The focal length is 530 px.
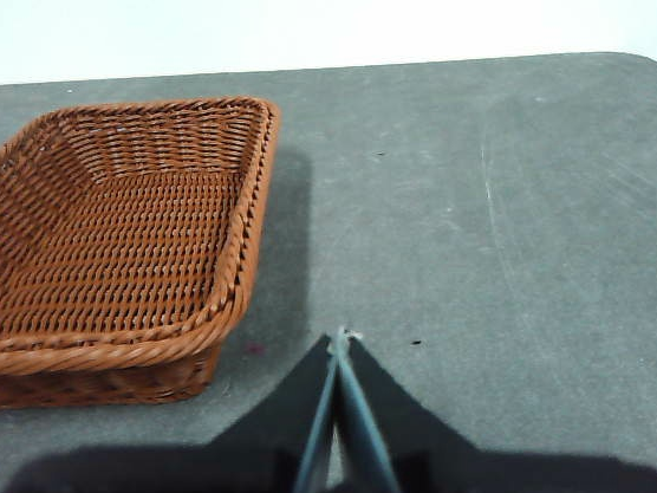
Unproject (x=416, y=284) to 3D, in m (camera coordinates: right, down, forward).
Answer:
(0.055, 0.024, 0.330)

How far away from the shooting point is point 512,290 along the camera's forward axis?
320 millimetres

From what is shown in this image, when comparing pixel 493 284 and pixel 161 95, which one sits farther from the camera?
pixel 161 95

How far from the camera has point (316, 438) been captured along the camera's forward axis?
0.287 ft

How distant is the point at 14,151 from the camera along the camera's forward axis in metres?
0.382

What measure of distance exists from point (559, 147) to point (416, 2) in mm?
296

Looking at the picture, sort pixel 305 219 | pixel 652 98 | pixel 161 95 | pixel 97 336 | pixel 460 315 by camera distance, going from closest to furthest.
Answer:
pixel 97 336
pixel 460 315
pixel 305 219
pixel 652 98
pixel 161 95

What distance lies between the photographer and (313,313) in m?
0.313

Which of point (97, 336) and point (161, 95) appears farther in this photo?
point (161, 95)

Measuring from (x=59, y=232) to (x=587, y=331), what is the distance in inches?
13.66

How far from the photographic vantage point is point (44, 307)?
0.314 meters

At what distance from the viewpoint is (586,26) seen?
677 mm

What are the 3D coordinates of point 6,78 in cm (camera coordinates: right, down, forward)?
(-41.6, -21.8, 70.3)

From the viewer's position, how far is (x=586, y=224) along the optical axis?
14.70 inches

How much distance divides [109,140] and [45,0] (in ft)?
1.156

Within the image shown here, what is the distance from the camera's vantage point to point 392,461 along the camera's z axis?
0.237 ft

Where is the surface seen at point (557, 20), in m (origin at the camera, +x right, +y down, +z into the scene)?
(0.291, -0.288, 0.672)

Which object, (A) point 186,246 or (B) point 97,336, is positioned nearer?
(B) point 97,336

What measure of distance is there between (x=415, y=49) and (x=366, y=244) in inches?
16.50

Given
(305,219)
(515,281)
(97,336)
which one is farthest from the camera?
(305,219)

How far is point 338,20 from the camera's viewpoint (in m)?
0.668

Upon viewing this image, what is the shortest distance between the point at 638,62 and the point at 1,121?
2.500ft

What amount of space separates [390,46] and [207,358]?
563 millimetres
